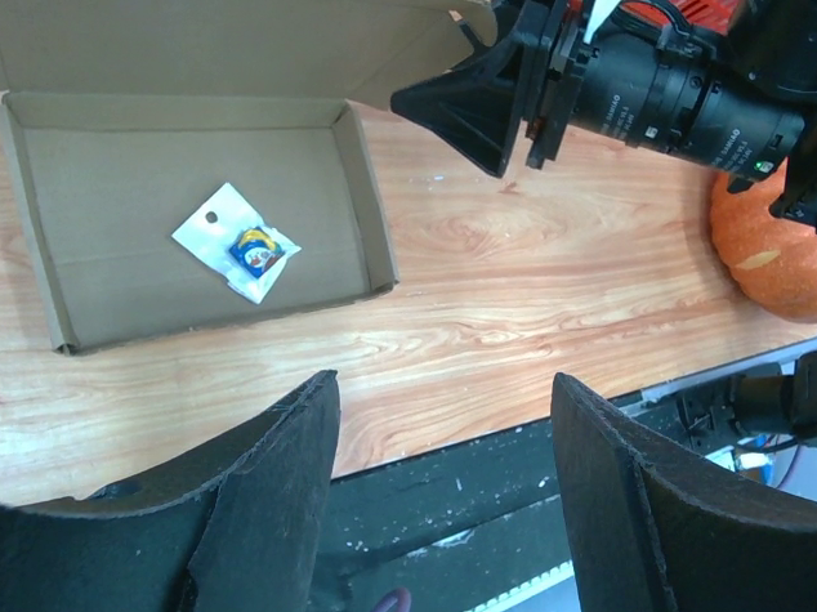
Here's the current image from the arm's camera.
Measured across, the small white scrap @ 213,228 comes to seven centimetres.
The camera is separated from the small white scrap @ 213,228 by thirty-six centimetres.
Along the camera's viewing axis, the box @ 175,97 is thirty-two centimetres out.
